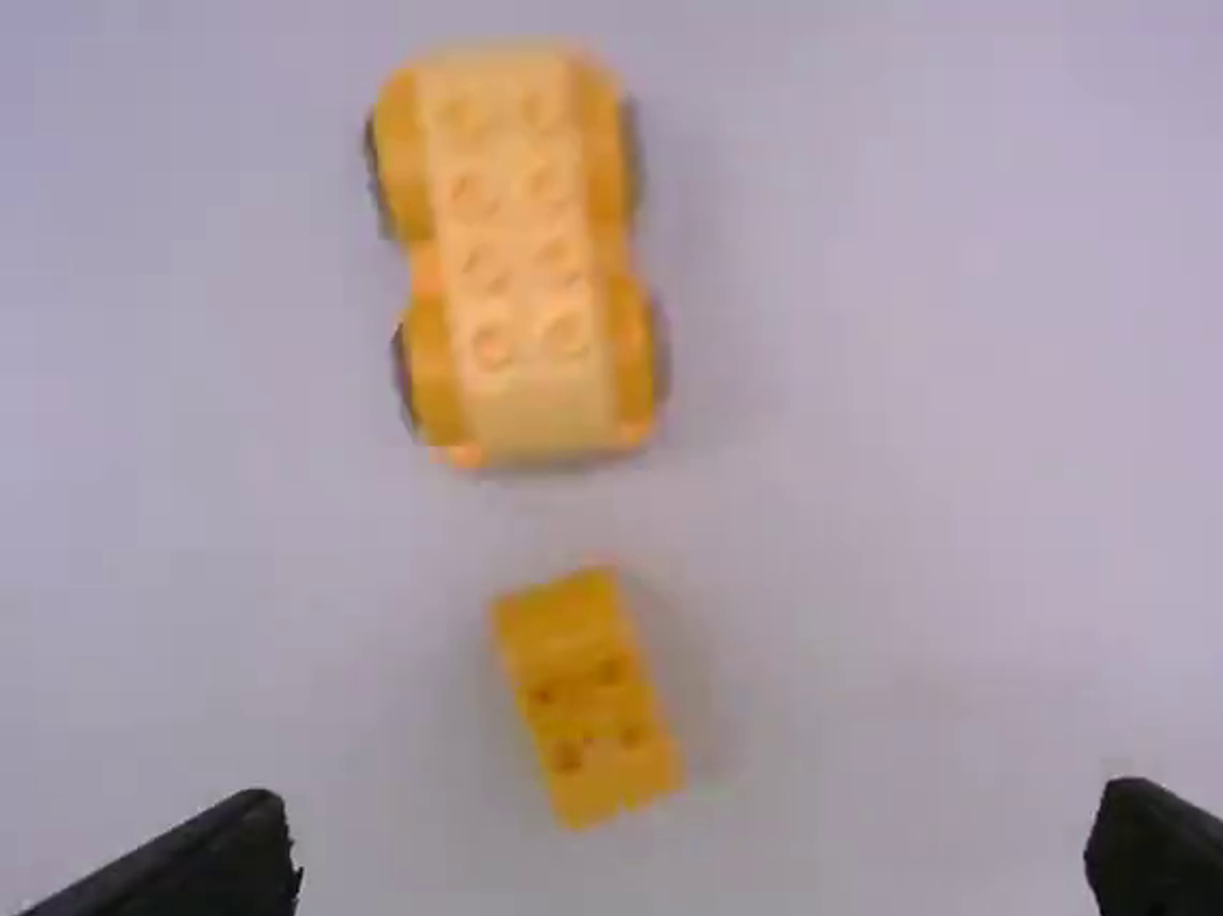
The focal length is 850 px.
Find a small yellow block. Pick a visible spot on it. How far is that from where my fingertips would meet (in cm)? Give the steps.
Where the fingertips would meet: at (695, 833), depth ≈ 9.5 cm
Small yellow block: at (584, 698), depth ≈ 20.2 cm
Forward = object depth - fingertip depth = 20.2 - 9.5 = 10.7 cm
Right of the fingertips ≈ -2.6 cm
Down from the fingertips ≈ 0.7 cm
Straight-line distance = √(forward² + right² + down²) = √(10.7² + (-2.6)² + 0.7²) = 11.0 cm
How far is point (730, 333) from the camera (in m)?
0.226
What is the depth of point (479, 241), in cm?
18.0
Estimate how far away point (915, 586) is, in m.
0.234
